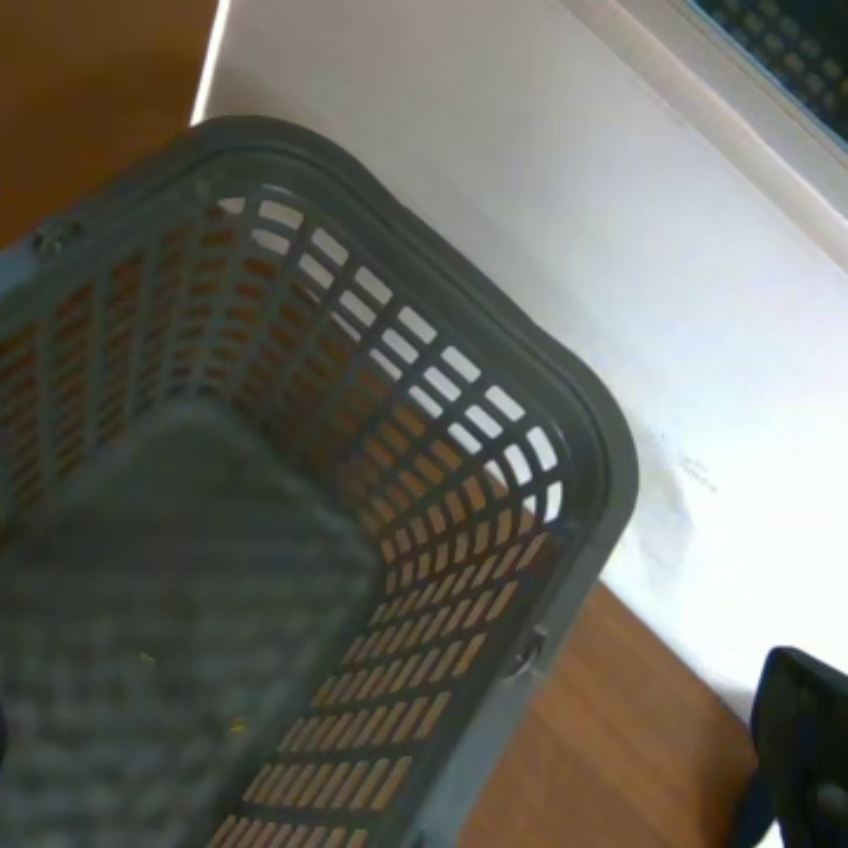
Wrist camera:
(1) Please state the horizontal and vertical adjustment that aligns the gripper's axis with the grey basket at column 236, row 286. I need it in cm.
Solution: It's 9.7 centimeters to the left and 6.5 centimeters down in the gripper's frame.
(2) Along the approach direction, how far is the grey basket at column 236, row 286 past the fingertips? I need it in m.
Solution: Still 0.415 meters.
